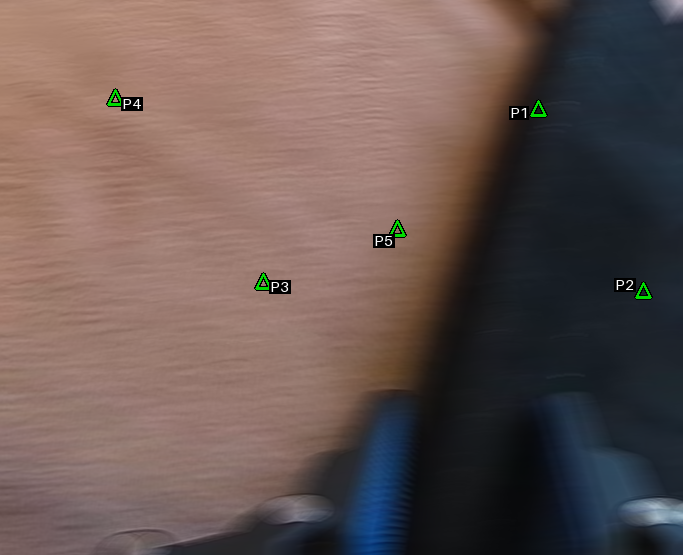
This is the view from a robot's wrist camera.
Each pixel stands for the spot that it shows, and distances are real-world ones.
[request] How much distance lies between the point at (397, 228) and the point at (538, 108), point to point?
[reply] about 6.2 centimeters
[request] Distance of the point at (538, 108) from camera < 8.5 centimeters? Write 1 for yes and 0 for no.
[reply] 0
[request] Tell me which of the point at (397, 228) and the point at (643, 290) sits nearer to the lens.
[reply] the point at (397, 228)
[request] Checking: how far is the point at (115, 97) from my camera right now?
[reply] about 9.8 centimeters
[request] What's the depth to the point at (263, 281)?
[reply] about 10.7 centimeters
